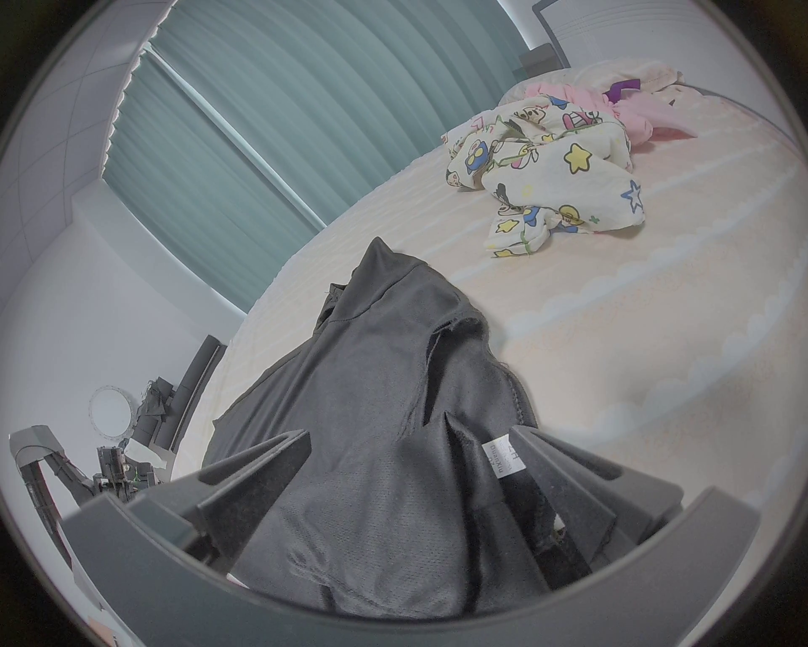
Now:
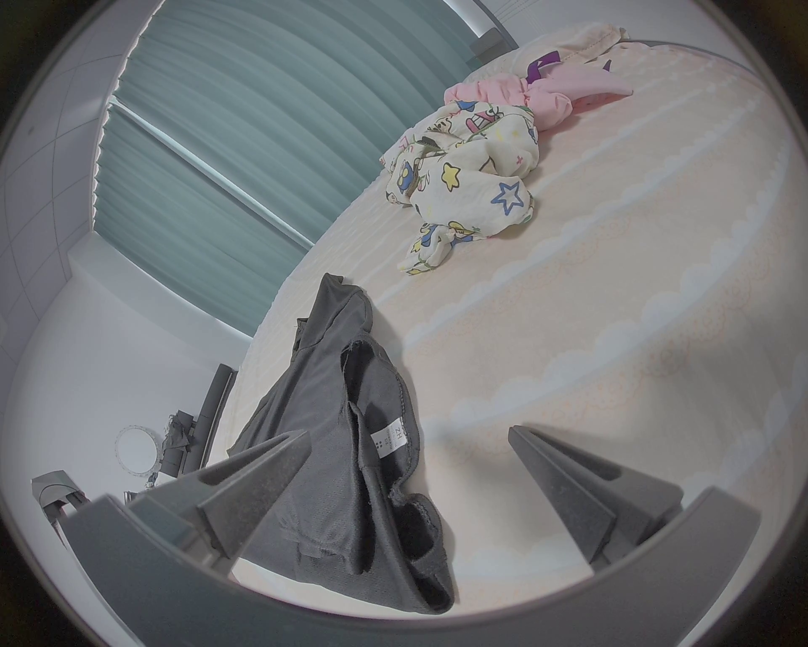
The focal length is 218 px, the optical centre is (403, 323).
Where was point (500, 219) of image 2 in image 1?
[627, 215]
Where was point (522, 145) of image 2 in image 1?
[625, 153]
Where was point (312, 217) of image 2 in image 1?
[330, 198]
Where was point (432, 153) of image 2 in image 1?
[514, 138]
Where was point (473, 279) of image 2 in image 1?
[590, 271]
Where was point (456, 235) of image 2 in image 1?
[561, 223]
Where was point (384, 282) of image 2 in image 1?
[453, 261]
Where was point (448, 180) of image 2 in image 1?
[574, 161]
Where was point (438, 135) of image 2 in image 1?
[524, 123]
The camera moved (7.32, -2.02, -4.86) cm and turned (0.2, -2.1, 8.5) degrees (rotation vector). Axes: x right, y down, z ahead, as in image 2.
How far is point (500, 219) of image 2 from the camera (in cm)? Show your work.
Same point in image 1: (627, 215)
Lens distortion: too large to triangulate
Depth ~ 14.0 cm
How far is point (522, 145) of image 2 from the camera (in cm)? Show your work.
Same point in image 1: (625, 153)
Lens distortion: too large to triangulate
Depth ~ 15.3 cm
